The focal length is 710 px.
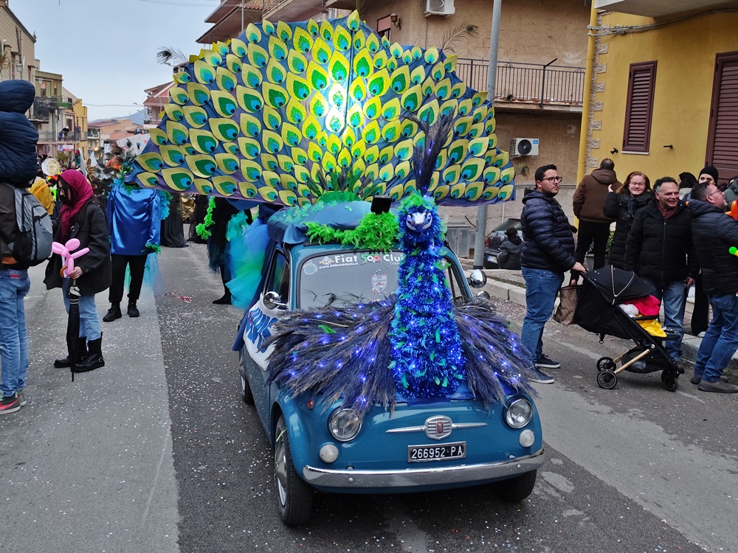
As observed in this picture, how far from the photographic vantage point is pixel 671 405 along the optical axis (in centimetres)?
661

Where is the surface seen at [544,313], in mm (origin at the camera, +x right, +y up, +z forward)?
(1829, -389, 7410)

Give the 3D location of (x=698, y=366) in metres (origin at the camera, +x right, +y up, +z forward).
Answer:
(3.39, -0.92, 7.32)

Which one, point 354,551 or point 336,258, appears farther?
point 336,258

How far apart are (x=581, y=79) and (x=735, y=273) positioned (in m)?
20.0

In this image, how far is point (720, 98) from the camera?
40.1ft

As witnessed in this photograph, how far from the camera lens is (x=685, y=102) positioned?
1287cm

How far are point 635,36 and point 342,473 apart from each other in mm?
12810

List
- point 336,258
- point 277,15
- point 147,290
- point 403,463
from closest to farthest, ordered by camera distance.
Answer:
1. point 403,463
2. point 336,258
3. point 147,290
4. point 277,15

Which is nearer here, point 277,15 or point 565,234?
point 565,234

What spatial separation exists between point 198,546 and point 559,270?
4.71 m

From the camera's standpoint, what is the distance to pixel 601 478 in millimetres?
4961

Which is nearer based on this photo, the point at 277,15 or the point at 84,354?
the point at 84,354

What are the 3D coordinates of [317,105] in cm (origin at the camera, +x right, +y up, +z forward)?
(-49, 164, 681)

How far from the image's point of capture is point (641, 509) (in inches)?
178

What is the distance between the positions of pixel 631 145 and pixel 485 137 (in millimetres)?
8040

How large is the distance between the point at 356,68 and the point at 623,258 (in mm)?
3787

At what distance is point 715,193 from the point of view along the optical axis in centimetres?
691

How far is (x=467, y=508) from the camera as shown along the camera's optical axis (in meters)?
4.48

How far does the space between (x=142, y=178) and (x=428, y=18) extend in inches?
738

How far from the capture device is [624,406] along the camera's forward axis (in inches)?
258

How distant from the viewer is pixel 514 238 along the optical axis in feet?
29.7

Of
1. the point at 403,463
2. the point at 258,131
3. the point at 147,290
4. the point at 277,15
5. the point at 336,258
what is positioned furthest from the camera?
the point at 277,15
